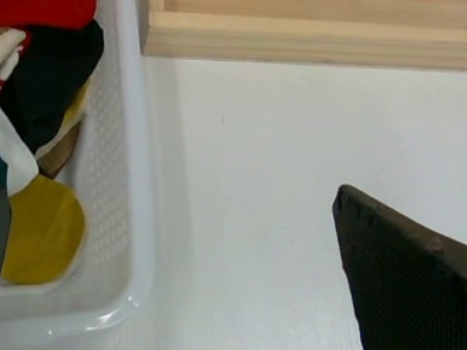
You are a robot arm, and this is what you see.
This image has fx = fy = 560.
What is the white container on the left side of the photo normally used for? Holding or storing things
Robot self-check: advance 2in in gripper direction; still short of the white basket near (121, 214)? Write 1 for yes and 0 for no. 1
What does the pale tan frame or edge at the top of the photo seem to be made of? It seems to be made of wood.
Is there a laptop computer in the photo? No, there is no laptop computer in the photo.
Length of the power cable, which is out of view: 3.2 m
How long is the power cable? The power cable is 3.2 m long.
Is the white basket near (121, 214) leftward or rightward of the gripper? left
